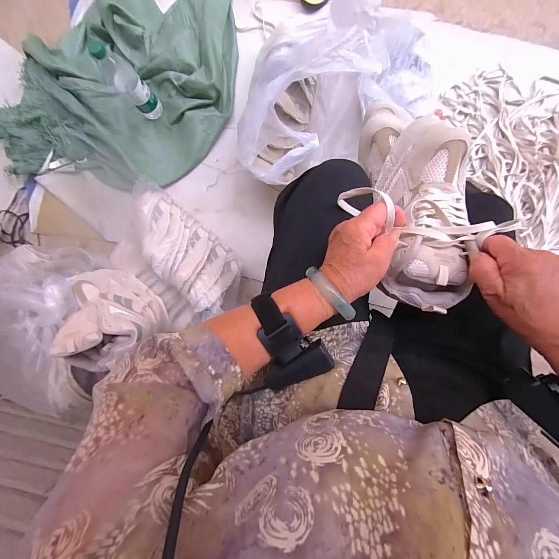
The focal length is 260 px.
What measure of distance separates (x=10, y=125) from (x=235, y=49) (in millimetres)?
679

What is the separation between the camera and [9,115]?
0.757 m

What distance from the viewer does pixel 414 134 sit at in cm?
34.8

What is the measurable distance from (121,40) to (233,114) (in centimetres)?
38.2

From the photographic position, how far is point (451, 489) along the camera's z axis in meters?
0.154

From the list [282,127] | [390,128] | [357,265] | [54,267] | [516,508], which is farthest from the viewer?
[54,267]

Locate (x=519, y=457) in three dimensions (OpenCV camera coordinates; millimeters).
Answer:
(182, 136, 202)

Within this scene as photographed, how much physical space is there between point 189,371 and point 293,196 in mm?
270

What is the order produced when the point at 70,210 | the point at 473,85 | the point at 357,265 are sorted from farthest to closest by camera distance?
the point at 70,210, the point at 473,85, the point at 357,265

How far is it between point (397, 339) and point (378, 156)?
9.96 inches

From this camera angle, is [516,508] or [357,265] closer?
[516,508]

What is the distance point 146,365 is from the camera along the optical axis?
214mm

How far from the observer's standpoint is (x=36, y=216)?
83.0 centimetres

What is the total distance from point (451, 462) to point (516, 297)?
0.161m

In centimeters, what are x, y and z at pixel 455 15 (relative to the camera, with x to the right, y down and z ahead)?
(49.0, -73.5, 73.6)

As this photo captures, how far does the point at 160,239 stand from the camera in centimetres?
62.9

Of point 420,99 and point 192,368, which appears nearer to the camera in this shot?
point 192,368

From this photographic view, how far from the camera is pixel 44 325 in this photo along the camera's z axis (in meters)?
0.575

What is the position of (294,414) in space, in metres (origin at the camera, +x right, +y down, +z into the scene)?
(0.014, 0.134, 0.262)

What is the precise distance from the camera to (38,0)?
2.878ft

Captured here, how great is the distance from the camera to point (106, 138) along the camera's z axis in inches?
29.84

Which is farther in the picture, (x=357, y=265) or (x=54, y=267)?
(x=54, y=267)

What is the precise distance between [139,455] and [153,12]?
43.14 inches
